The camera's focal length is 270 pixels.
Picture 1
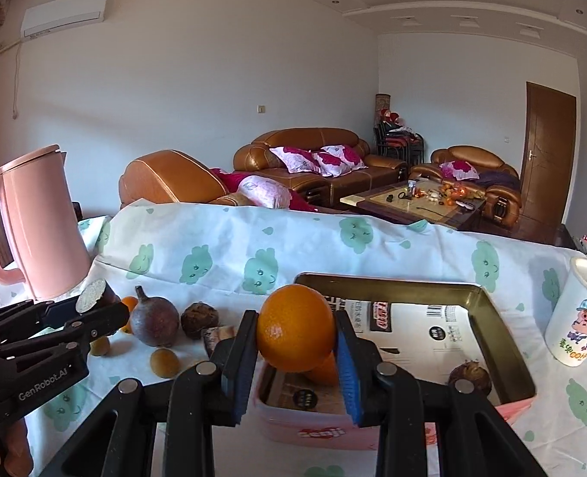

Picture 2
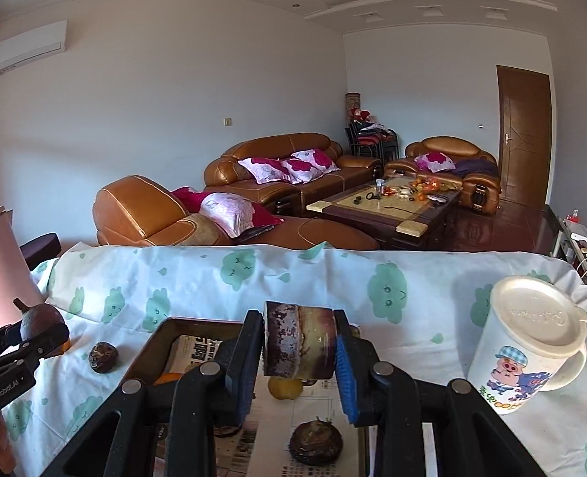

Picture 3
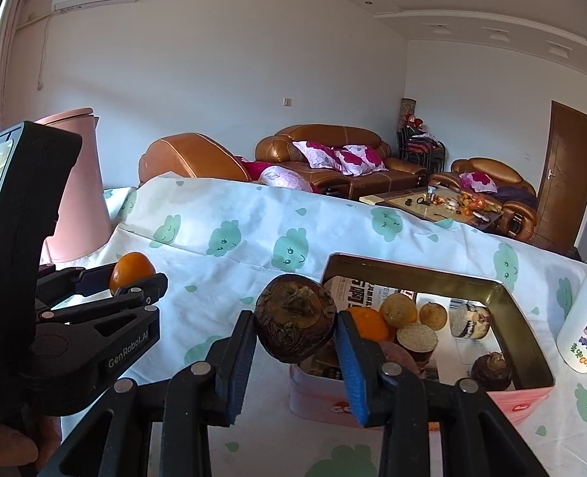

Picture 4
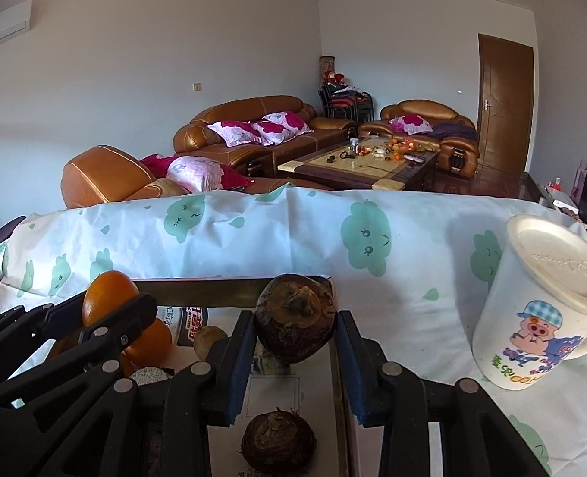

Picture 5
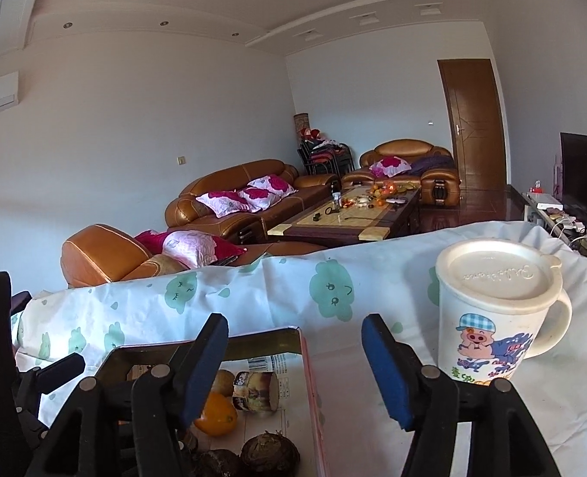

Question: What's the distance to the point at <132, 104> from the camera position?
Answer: 2.13 metres

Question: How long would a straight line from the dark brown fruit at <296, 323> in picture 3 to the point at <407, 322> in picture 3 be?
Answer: 0.12 metres

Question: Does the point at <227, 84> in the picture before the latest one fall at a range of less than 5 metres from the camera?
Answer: yes

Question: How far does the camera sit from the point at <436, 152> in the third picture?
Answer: 3.53 metres

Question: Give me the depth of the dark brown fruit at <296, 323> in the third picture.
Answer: 0.11 metres

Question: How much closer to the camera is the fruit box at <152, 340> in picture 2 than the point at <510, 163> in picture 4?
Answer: 2.68 metres

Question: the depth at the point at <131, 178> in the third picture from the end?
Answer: 2.02 metres

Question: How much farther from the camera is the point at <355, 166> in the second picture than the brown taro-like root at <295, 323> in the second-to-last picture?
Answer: 3.21 metres

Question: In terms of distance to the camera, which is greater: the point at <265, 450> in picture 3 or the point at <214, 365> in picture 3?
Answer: the point at <265, 450> in picture 3

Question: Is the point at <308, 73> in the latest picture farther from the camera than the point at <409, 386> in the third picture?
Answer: yes

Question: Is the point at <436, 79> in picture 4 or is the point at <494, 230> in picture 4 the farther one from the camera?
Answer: the point at <436, 79> in picture 4

